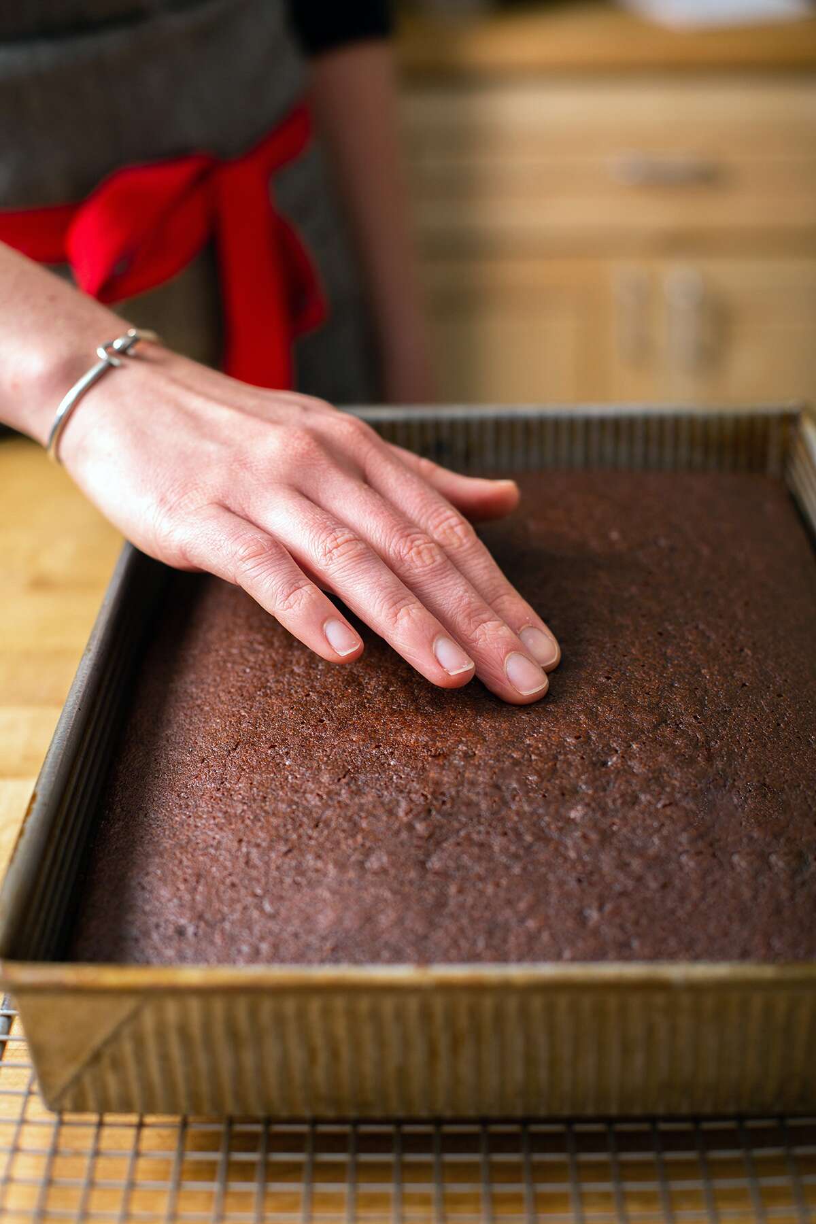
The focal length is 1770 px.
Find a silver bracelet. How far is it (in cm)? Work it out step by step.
Location: (91, 379)
Opposite edges: (45, 449), (136, 328)
Apparent span = sqrt((136 - 45)^2 + (449 - 328)^2) = 151 px
Real span ≈ 5.8 cm
Depth = focal length * real span / apparent span = 1770 * 5.8 / 151 = 68.0 cm
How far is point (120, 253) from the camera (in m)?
0.78
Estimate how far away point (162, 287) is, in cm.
81.2
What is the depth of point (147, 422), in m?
0.66
